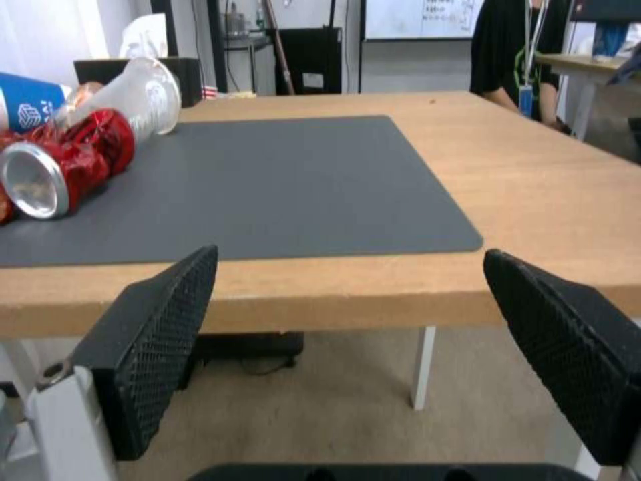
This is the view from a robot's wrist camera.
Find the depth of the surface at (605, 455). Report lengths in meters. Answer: 0.071 meters from the camera.
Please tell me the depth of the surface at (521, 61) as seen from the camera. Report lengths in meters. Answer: Around 1.562 meters.
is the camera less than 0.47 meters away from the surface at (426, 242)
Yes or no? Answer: Yes.
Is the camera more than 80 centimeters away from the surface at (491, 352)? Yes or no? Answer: Yes.
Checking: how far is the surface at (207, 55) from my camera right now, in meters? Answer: 1.317 meters or so.
